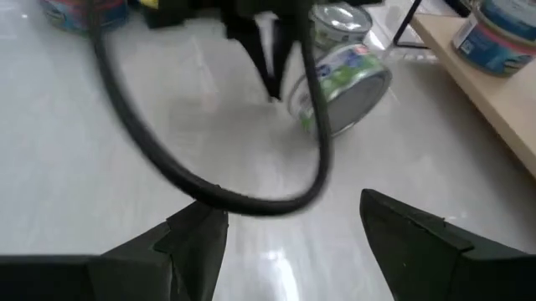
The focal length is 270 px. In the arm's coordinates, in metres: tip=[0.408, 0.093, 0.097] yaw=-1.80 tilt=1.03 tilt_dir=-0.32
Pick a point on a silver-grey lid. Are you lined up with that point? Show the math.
Silver-grey lid: pixel (343, 17)
Going straight down, the gripper lands at: (267, 265)
Gap right in the picture ≈ 0.084 m
Gap up in the picture ≈ 0.292 m
Picture right, in the arm's axes = (cos(yaw), sin(yaw)) = (cos(-1.80), sin(-1.80)) = (-0.227, -0.974)
Picture up, in the arm's axes = (-sin(yaw), cos(yaw)) = (0.974, -0.227)
Move = gap right × picture right + gap up × picture up = 0.084 × (-0.227, -0.974) + 0.292 × (0.974, -0.227) = (0.265, -0.148) m
New position = tip + move = (0.408, 0.093) + (0.265, -0.148) = (0.673, -0.055) m
Length of the move = √(0.265² + (-0.148)²) = 0.304 m
Lined up (within 0.02 m)? 0.304 ≥ 0.02, so no
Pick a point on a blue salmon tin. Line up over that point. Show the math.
Blue salmon tin: pixel (496, 53)
Going straight down, the gripper lands at: (267, 265)
Gap right in the picture ≈ 0.227 m
Gap up in the picture ≈ 0.205 m
Picture right, in the arm's axes = (cos(yaw), sin(yaw)) = (cos(-1.80), sin(-1.80)) = (-0.227, -0.974)
Picture up, in the arm's axes = (-sin(yaw), cos(yaw)) = (0.974, -0.227)
Move = gap right × picture right + gap up × picture up = 0.227 × (-0.227, -0.974) + 0.205 × (0.974, -0.227) = (0.148, -0.268) m
New position = tip + move = (0.408, 0.093) + (0.148, -0.268) = (0.556, -0.175) m
Length of the move = √(0.148² + (-0.268)²) = 0.306 m
Lined up already (within 0.02 m)? 0.306 ≥ 0.02, so no
